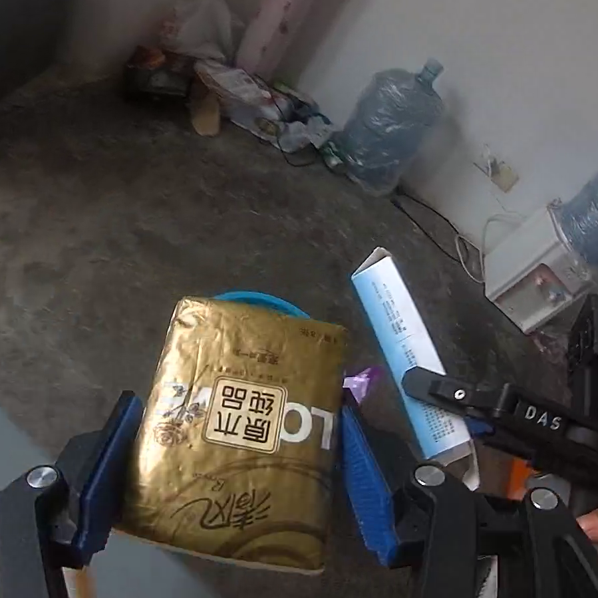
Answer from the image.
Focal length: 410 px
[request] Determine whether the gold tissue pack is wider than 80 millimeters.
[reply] no
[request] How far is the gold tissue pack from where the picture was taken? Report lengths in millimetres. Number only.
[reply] 94
